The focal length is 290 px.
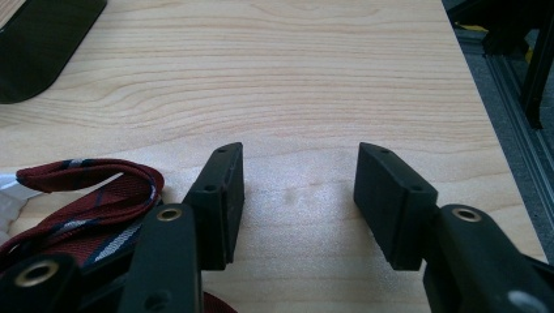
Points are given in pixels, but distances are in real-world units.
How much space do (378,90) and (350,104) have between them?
17mm

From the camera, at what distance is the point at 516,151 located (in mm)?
928

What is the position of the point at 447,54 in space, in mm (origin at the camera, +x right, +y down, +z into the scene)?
(92, -55, 152)

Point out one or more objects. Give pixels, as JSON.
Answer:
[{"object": "bow tie", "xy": [92, 196]}]

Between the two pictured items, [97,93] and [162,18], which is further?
[162,18]

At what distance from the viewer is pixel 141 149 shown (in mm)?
121

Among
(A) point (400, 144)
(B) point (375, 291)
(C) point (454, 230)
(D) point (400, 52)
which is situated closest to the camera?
(C) point (454, 230)

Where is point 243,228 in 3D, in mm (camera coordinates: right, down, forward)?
(-12, 27, 105)

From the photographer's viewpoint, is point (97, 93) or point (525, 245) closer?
point (525, 245)

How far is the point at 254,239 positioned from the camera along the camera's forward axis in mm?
103

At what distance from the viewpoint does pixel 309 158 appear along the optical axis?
0.392 ft

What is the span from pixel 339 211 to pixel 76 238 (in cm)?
8.9

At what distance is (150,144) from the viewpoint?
0.122 m

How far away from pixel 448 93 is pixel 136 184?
0.477 ft

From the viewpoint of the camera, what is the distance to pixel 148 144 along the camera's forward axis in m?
0.122

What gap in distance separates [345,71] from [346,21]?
4.0cm

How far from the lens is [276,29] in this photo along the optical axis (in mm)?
160

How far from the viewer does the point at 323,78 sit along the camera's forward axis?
0.142 m
